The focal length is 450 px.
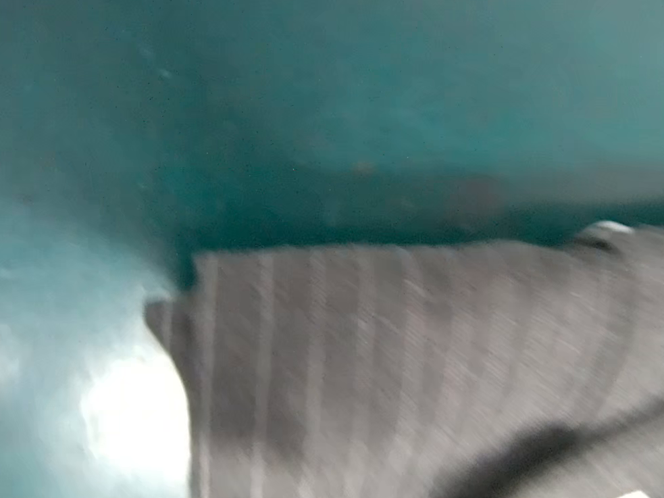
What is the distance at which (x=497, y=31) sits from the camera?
0.115 m

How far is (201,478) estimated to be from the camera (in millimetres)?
108

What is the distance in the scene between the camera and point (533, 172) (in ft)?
0.424

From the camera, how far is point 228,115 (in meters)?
0.104

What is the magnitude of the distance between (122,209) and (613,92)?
0.436 ft

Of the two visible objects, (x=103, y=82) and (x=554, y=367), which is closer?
(x=103, y=82)

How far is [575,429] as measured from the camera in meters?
0.135

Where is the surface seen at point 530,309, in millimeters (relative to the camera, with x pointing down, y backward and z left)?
(15, -117, -53)

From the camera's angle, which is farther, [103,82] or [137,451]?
[137,451]

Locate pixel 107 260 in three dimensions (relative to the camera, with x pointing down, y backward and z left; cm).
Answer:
(0.3, -10.6, 5.1)

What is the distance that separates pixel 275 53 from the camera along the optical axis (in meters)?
0.103

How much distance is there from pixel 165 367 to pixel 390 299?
60mm

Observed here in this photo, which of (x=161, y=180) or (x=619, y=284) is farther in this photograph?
(x=619, y=284)

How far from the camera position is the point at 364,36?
4.20 inches

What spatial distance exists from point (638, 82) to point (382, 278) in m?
0.093

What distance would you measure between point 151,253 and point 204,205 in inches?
0.63

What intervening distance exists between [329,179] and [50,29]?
2.41 inches

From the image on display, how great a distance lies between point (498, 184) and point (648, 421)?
92 mm

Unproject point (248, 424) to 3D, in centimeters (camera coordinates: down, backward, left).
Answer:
(3.9, -10.6, 2.0)

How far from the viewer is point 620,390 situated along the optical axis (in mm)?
133

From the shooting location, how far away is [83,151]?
0.324 ft
